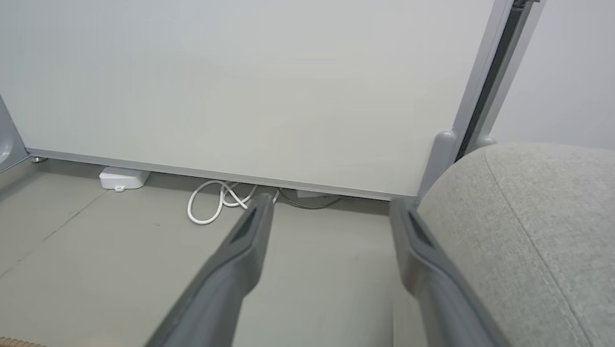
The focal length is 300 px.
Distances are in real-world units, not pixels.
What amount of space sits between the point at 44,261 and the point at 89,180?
262mm

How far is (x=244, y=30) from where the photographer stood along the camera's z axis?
0.519m

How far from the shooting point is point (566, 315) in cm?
13.0

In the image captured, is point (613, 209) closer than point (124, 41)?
Yes

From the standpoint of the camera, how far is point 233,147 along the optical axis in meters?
0.646

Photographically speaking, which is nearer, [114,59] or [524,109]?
[524,109]

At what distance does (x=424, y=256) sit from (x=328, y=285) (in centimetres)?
49.6

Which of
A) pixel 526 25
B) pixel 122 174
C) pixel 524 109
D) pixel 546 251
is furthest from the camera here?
pixel 122 174

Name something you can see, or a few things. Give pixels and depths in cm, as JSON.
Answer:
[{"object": "seat", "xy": [554, 245], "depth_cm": 16.2}]

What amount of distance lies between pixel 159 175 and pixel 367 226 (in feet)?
1.800

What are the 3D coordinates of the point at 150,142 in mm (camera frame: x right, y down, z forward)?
(-336, -66, 671)

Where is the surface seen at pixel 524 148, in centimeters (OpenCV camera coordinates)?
(20.9, -2.5, 26.9)

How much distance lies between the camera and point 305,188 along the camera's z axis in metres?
0.672

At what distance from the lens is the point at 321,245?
61.5 centimetres

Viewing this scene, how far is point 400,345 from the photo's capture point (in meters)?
0.292

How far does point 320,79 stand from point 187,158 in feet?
1.136

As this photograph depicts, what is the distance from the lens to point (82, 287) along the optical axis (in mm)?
512

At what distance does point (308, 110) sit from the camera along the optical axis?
576 mm
